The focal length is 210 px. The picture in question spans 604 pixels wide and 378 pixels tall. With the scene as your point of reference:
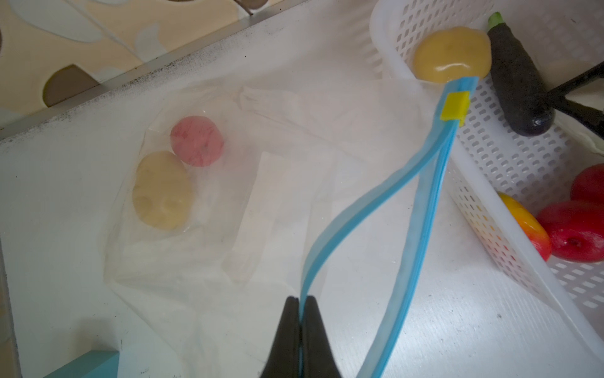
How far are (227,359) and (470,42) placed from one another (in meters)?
0.46

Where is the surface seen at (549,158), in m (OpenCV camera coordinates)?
(0.315, -0.036, 0.267)

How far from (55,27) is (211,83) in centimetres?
19.2

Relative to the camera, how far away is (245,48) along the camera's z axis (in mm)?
326

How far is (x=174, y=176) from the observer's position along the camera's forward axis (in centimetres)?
27.0

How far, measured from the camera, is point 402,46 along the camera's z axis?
254 mm

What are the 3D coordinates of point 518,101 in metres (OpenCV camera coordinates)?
(0.256, -0.096, 0.248)

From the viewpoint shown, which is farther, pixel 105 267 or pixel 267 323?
pixel 105 267

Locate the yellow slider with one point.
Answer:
[454,104]

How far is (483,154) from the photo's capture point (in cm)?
27.3

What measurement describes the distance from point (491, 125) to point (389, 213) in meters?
0.17

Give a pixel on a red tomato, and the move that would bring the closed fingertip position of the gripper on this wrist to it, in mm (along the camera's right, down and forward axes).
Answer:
(197, 141), offset (-148, -114, 206)

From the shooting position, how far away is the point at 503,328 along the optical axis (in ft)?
0.82

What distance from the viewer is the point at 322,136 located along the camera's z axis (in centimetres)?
29.7

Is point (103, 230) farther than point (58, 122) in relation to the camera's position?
No

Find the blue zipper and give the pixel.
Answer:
(342, 222)

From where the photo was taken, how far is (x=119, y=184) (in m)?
0.31

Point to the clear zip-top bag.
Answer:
(261, 202)

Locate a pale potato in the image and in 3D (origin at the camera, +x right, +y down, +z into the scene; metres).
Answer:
(162,190), at (-0.171, 0.002, 0.257)

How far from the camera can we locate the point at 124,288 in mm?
290

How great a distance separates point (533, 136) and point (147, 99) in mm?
531
